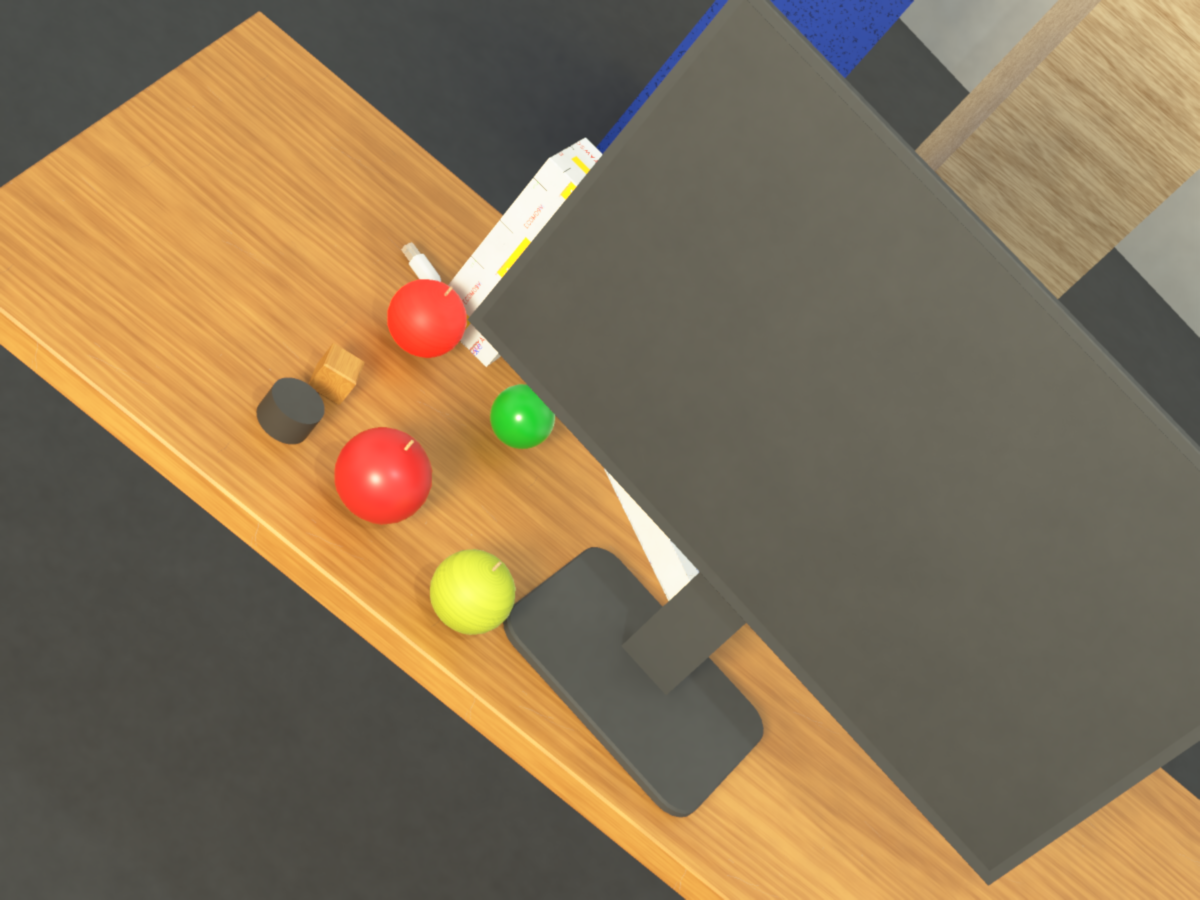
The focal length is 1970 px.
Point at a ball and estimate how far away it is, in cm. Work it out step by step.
Location: (521, 418)
Opposite edges: (498, 395), (541, 442)
Apparent span = √((541 − 498)² + (442 − 395)²) = 64 px
Real span ≈ 5.5 cm
Depth = focal length × real span / apparent span = 1970 × 5.5 / 64 = 169.3 cm
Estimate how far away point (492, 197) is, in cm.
321.4
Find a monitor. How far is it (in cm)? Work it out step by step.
Location: (850, 463)
Opposite edges: (543, 226), (1102, 807)
Apparent span = √((1102 − 543)² + (807 − 226)²) = 806 px
Real span ≈ 60.5 cm
Depth = focal length × real span / apparent span = 1970 × 60.5 / 806 = 147.9 cm
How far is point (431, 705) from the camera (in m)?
2.45
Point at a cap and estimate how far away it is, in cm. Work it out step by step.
Location: (290, 411)
Opposite edges: (271, 436), (309, 385)
Apparent span = √((309 − 271)² + (436 − 385)²) = 64 px
Real span ≈ 5.3 cm
Depth = focal length × real span / apparent span = 1970 × 5.3 / 64 = 163.1 cm
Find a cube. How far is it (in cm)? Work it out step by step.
Location: (336, 374)
Opposite edges: (323, 395), (348, 353)
Apparent span = √((348 − 323)² + (395 − 353)²) = 49 px
Real span ≈ 4.0 cm
Depth = focal length × real span / apparent span = 1970 × 4.0 / 49 = 160.8 cm
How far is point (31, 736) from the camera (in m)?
2.09
